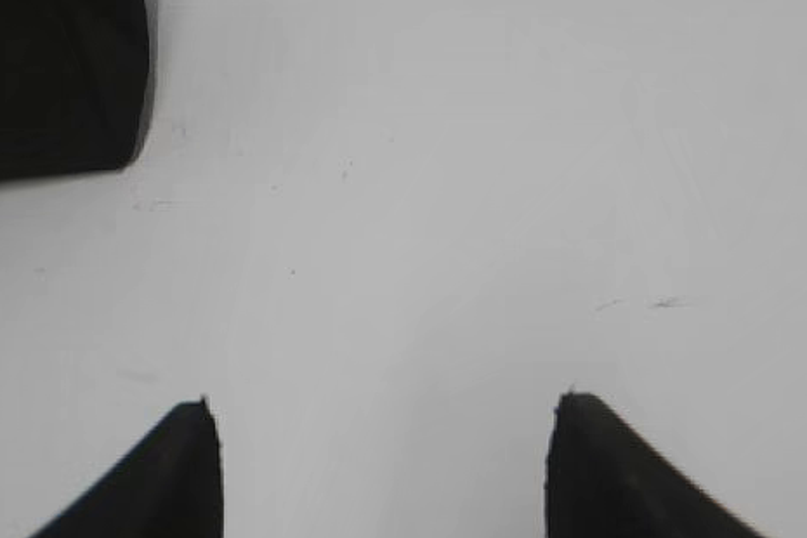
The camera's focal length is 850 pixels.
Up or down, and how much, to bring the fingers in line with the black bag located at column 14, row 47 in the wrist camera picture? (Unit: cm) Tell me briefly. About 1.4 centimeters up.
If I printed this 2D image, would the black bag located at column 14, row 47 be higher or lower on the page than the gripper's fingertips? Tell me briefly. In the 2D image, the black bag located at column 14, row 47 appears higher than the gripper's fingertips.
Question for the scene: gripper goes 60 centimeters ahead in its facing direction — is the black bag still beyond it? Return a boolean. False
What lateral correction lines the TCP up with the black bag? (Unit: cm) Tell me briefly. It's 16.1 centimeters left.
